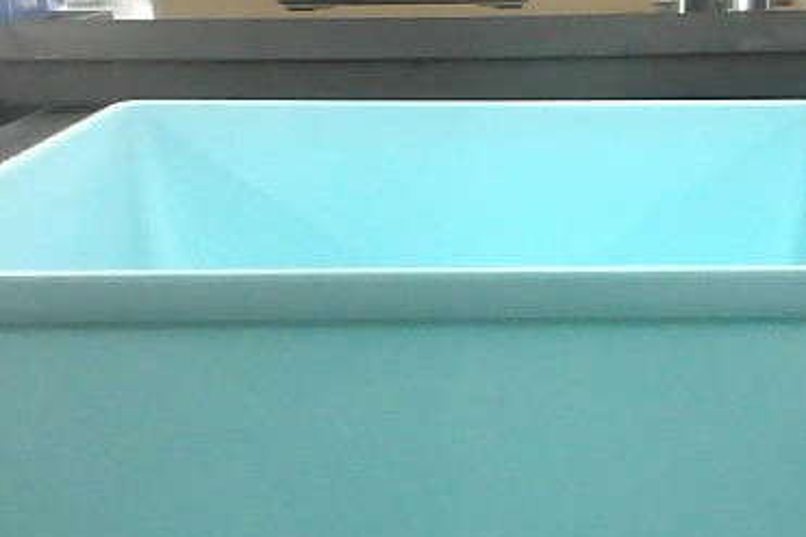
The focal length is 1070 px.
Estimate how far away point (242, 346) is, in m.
0.28
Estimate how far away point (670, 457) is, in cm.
29.2
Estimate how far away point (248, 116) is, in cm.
48.4
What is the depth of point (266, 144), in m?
0.49
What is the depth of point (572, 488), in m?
0.30
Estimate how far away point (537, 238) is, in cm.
50.2
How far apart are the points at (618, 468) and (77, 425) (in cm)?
14.8
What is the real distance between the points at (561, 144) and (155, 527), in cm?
26.8
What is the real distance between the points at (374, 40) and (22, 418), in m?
0.81
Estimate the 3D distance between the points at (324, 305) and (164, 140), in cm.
26.4
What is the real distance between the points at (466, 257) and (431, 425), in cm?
22.8
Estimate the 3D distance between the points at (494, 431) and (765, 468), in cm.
7.5
